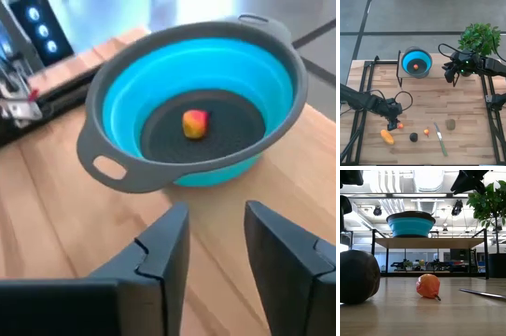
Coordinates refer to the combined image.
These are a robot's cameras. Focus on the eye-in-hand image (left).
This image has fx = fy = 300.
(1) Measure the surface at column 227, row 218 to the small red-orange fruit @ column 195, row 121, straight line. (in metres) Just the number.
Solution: 0.11
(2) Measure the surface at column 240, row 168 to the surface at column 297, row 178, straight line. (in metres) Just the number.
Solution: 0.06
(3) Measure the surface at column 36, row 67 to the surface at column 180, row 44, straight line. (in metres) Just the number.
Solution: 1.51
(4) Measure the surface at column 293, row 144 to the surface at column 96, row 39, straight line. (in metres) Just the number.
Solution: 2.54
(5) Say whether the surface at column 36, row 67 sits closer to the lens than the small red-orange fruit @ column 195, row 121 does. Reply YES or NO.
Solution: NO
